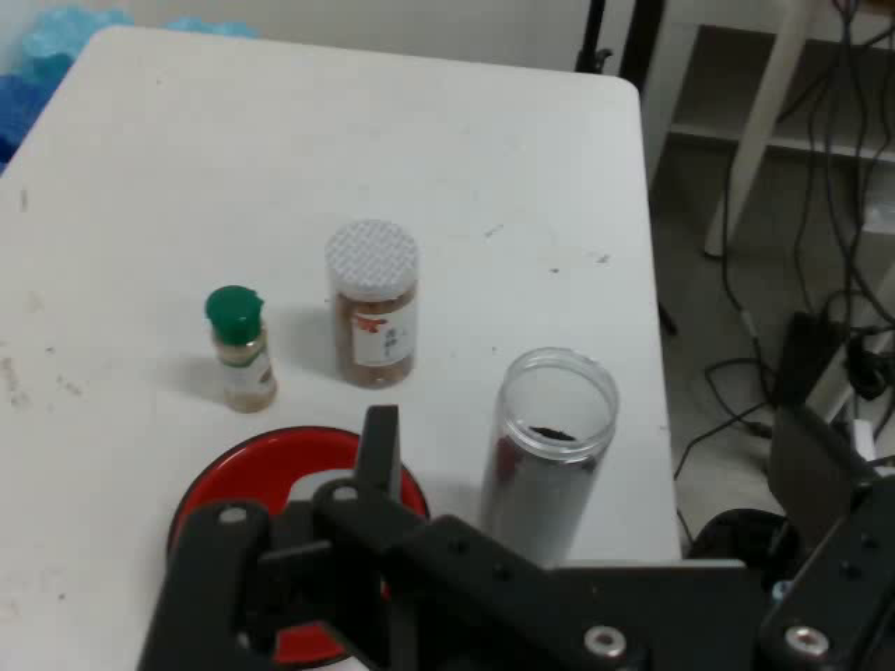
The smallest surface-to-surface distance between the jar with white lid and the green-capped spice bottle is 4.6 cm.
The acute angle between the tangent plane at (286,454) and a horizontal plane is 63°.
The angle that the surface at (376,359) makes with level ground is 89°.
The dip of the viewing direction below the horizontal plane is 51°.
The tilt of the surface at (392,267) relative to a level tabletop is 2°.
